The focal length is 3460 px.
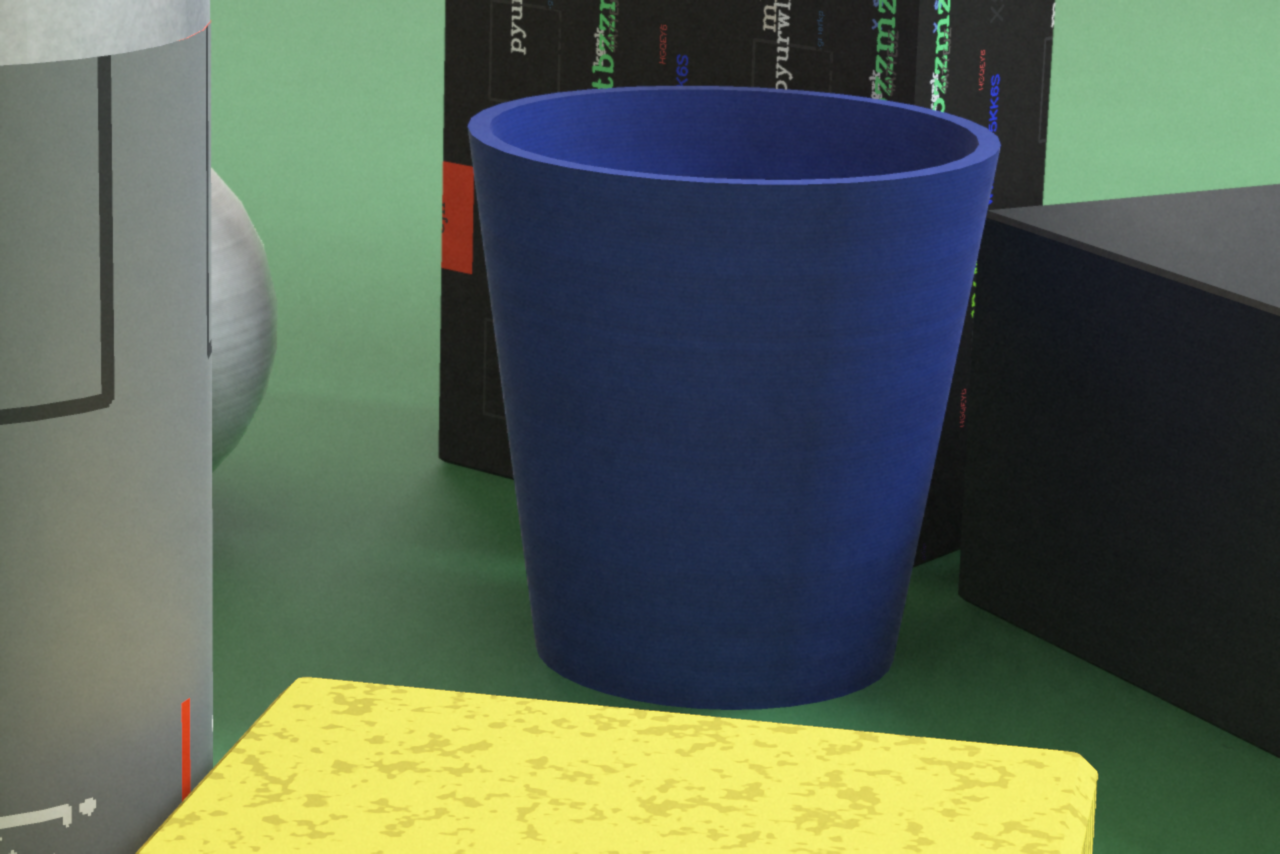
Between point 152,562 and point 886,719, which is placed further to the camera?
point 886,719

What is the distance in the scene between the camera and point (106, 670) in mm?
377

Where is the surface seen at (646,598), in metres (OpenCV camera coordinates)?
(0.001, 0.024, 0.478)

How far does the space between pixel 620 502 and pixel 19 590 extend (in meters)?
0.12

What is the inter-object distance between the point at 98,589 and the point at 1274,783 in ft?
0.56

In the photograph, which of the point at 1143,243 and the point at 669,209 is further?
the point at 1143,243

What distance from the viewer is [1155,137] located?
921mm

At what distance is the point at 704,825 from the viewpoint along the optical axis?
366mm

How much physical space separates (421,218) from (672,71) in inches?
9.84

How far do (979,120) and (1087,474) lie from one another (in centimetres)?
6.7

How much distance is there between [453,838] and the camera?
36.1cm

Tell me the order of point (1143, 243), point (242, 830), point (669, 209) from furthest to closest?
point (1143, 243)
point (669, 209)
point (242, 830)

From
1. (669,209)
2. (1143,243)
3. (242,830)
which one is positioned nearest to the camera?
(242,830)

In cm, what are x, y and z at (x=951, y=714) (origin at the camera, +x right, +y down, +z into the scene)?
(4.4, 4.0, 48.3)

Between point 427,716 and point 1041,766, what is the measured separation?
0.229 feet

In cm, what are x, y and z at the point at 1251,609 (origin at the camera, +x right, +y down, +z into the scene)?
(8.3, 2.5, 47.1)

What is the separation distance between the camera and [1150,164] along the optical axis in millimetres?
884

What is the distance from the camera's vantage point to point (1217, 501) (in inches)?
18.69

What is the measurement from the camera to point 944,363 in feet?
1.58

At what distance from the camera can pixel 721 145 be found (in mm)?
521

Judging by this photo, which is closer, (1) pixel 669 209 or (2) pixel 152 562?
(2) pixel 152 562

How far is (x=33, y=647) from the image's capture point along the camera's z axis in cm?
37.0

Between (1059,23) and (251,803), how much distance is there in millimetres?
784
